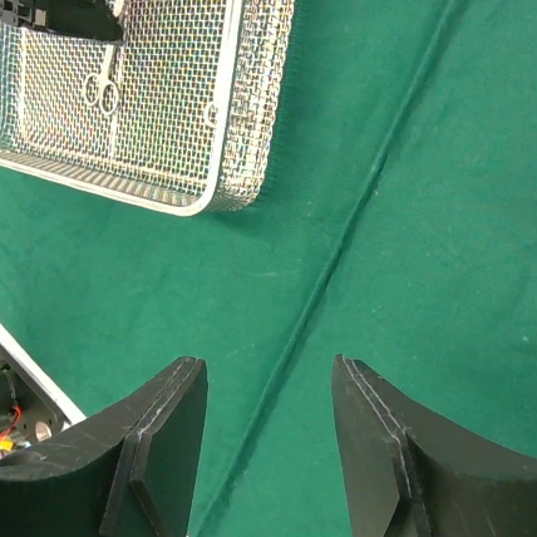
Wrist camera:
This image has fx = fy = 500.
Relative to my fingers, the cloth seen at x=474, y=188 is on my right.
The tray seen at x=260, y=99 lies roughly 224 millimetres from the fingertips.
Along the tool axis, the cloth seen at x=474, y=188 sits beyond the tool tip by 147 millimetres.
